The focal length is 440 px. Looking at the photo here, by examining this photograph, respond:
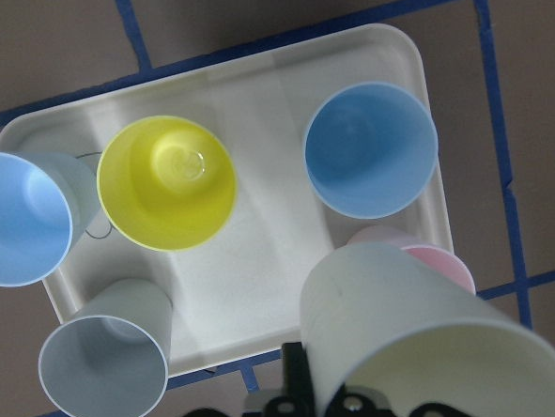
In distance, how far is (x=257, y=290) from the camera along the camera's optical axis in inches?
13.65

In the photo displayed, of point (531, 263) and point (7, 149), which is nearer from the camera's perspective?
point (7, 149)

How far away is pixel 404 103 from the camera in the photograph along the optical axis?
0.818 ft

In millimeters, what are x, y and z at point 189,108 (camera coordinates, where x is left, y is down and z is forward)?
(62, -71, 308)

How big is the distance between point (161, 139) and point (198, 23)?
0.273 ft

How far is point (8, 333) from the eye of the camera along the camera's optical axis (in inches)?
13.34

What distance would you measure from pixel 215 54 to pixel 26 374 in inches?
11.53

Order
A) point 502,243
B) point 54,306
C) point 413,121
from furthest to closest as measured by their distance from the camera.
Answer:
point 502,243
point 54,306
point 413,121

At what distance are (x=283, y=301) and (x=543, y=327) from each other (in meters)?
0.23

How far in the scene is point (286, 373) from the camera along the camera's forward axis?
0.13 m

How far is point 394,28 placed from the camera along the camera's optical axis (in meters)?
0.30

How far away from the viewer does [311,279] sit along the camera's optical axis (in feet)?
0.59

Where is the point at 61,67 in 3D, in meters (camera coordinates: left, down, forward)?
(0.148, -0.097, 0.298)

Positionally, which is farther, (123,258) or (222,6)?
(123,258)

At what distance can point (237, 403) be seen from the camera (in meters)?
0.37

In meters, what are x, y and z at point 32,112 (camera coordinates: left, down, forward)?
(0.172, -0.067, 0.303)

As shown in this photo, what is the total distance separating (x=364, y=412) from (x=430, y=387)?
8.5 centimetres

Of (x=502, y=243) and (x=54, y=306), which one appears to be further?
(x=502, y=243)

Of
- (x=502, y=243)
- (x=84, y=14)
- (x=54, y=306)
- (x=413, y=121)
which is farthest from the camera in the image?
(x=502, y=243)

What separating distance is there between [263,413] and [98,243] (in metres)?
0.26

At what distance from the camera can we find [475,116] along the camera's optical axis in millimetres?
329

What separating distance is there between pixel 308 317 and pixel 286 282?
7.41 inches

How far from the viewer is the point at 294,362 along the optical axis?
0.14m
